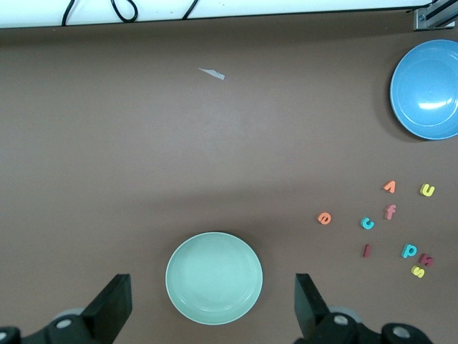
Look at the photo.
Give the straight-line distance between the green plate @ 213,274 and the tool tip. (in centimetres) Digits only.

44.3

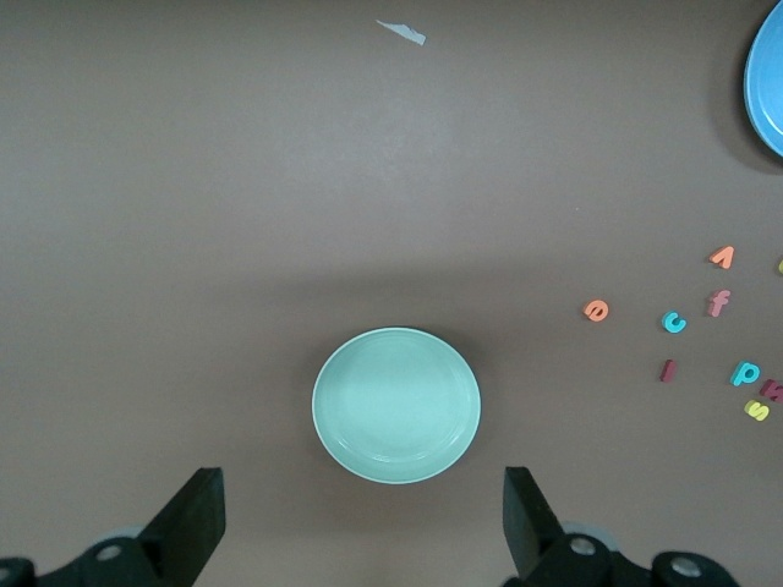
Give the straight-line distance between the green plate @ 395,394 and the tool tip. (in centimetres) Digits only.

41.2

